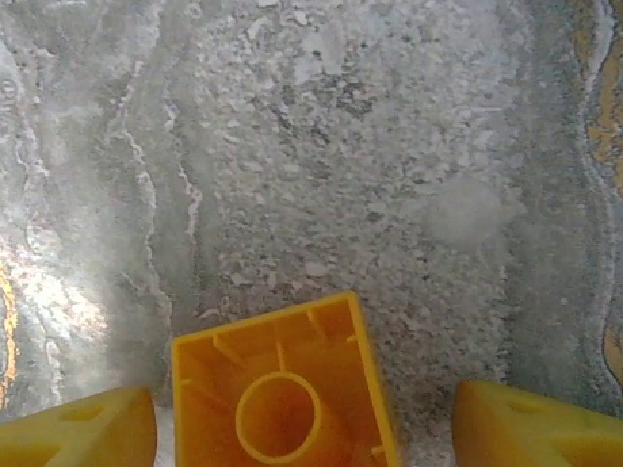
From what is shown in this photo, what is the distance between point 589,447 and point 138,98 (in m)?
0.085

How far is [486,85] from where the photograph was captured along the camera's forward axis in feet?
0.274

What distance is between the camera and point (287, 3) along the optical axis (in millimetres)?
81

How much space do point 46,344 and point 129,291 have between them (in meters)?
0.020

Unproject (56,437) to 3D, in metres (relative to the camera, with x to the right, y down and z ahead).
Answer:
(-0.035, 0.028, 0.072)

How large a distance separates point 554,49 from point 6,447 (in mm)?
98

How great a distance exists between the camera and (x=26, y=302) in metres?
0.096

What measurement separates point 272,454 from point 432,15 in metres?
0.073

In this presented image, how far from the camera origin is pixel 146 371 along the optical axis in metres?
0.099

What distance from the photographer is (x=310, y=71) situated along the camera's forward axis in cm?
8.4

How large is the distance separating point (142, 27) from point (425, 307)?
67 millimetres

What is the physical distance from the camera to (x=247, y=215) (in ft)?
0.297

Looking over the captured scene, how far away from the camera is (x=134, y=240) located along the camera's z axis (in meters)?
0.092

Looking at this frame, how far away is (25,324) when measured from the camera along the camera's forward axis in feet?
0.319

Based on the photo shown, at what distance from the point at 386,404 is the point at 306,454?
1.5 cm

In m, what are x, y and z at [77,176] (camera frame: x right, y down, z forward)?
(-0.040, -0.010, 0.090)

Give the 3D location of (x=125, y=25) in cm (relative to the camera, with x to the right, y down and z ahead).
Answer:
(-3.0, -3.4, 8.3)

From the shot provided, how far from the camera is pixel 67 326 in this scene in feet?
0.319
